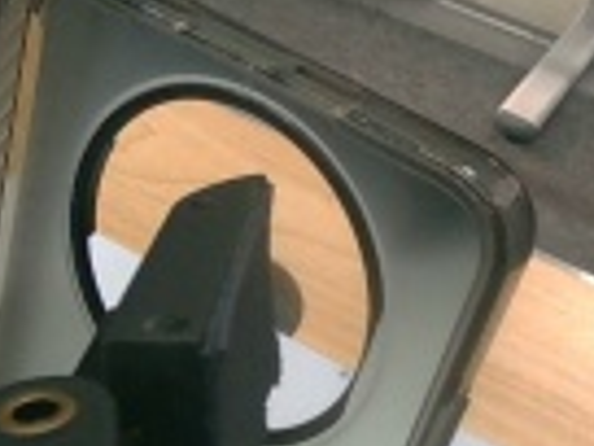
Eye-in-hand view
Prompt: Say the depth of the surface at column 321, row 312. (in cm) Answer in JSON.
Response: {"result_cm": 32.3}

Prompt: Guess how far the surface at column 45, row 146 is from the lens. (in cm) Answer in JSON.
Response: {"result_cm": 13.9}

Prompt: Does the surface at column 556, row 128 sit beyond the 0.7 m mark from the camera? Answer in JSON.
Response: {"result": true}

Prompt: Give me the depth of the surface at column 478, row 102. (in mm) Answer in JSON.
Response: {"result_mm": 1468}

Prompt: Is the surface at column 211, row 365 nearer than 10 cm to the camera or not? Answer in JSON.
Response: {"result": true}

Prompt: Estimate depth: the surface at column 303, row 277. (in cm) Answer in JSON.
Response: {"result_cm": 33.5}

